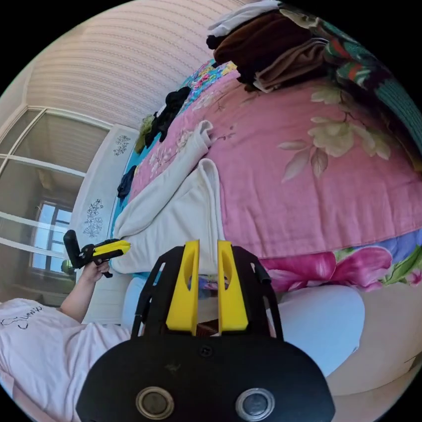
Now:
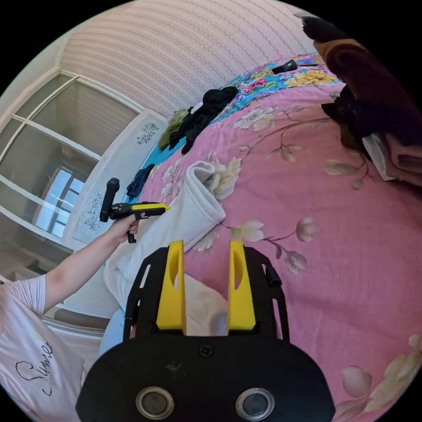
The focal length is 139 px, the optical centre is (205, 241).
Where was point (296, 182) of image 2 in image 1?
[227, 116]
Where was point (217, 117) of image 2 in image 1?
[179, 111]
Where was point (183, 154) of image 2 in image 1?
[161, 141]
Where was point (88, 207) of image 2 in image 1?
[84, 218]
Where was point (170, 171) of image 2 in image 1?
[155, 156]
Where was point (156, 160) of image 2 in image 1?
[137, 161]
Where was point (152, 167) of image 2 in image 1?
[134, 167]
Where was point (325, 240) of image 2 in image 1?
[241, 124]
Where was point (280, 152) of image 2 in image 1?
[218, 110]
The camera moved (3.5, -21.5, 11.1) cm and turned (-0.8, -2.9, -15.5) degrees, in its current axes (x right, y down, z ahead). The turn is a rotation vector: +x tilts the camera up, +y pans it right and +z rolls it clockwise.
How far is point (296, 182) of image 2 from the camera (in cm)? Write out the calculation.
Match in image 1: (227, 116)
Lens distortion: too large to triangulate
Depth ≈ 14.5 cm
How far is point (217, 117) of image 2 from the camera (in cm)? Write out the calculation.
Match in image 1: (179, 111)
Lens distortion: too large to triangulate
Depth ≈ 44.8 cm
